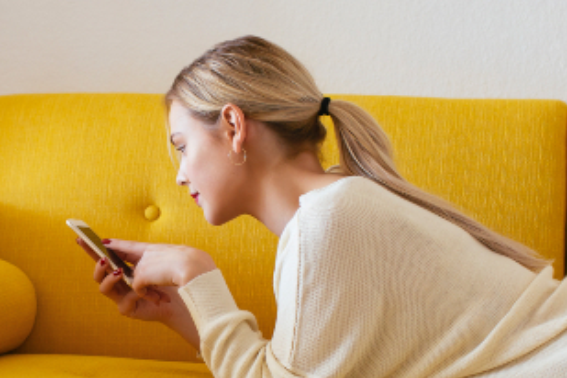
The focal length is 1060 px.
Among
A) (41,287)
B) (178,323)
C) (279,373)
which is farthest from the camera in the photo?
(41,287)

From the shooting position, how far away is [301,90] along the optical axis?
1476 mm

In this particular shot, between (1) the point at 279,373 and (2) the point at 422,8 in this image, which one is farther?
(2) the point at 422,8

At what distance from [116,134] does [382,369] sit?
0.76 meters

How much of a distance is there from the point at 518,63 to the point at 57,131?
867 millimetres

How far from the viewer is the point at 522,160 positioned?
1788 millimetres

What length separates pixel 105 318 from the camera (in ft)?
5.80

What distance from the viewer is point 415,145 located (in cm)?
181

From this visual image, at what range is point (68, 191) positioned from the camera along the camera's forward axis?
1.83 metres

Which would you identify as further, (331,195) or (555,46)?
(555,46)

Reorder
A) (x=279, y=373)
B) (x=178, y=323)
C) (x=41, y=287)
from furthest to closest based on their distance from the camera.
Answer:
(x=41, y=287) → (x=178, y=323) → (x=279, y=373)

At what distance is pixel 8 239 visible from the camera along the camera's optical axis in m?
1.82

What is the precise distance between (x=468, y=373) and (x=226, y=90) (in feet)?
1.58

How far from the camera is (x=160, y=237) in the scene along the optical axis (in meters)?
1.80

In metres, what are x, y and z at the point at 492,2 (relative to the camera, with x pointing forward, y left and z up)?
(2.07, -0.39, 0.35)

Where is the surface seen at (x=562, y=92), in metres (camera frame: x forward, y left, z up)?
(2.06, -0.51, 0.18)

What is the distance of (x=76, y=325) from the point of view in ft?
5.82

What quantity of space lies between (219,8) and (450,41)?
1.47ft

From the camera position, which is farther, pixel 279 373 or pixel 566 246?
pixel 566 246

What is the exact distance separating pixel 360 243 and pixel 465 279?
0.16 m

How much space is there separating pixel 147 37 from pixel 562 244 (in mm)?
888

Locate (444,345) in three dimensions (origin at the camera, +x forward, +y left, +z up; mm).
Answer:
(1318, -197, -193)

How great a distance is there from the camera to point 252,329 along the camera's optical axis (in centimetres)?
136
